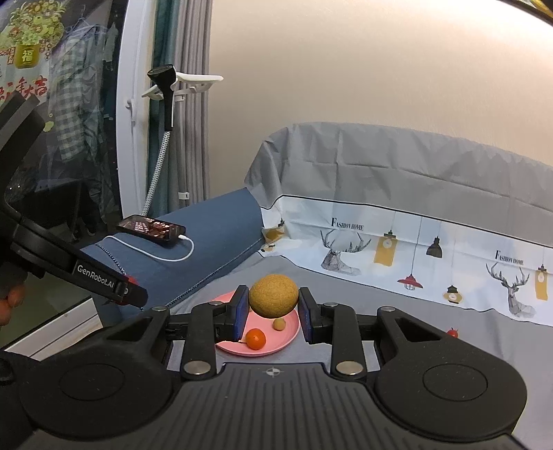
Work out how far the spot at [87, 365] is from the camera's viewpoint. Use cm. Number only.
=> 4.8
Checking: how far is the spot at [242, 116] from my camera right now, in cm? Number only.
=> 112.7
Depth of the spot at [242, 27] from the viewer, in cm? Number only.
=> 97.2
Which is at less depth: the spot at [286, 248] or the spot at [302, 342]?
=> spot at [302, 342]
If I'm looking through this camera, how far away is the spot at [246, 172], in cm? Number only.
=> 120.9
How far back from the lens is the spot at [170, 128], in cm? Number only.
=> 88.5
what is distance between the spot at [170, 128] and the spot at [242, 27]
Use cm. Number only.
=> 65.4
